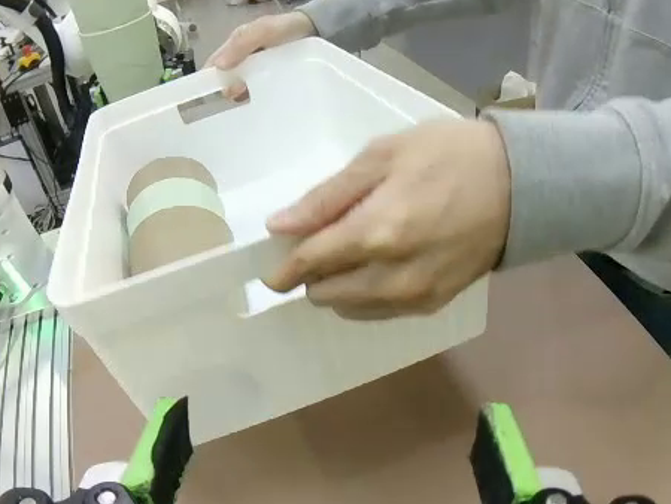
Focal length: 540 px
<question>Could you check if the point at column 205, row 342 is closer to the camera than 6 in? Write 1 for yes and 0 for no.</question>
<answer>0</answer>
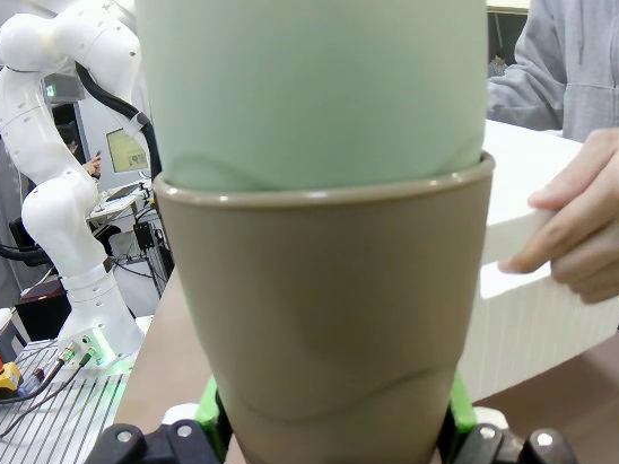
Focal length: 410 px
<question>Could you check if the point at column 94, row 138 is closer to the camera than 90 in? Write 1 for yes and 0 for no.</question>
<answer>0</answer>
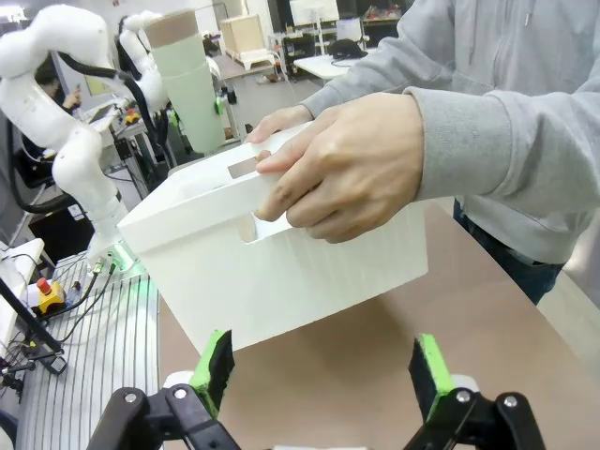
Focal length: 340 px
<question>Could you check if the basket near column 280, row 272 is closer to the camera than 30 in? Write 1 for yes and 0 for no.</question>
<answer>1</answer>
